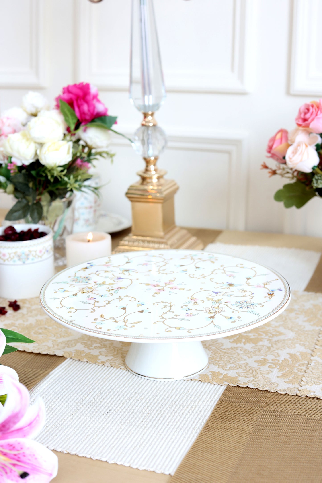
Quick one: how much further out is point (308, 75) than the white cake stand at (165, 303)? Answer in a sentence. Point (308, 75) sits deeper in the scene than the white cake stand at (165, 303), by 0.41 meters.
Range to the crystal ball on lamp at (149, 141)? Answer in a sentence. The crystal ball on lamp at (149, 141) is at a depth of 1.31 meters.
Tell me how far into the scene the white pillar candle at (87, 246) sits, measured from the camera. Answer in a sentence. The photo places the white pillar candle at (87, 246) at a depth of 1.21 meters.
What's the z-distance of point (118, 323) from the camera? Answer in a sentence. The camera sees point (118, 323) at a depth of 0.93 meters.
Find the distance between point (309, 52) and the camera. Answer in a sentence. Point (309, 52) sits 1.37 meters from the camera.
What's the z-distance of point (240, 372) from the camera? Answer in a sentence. The camera is separated from point (240, 372) by 1.00 meters.
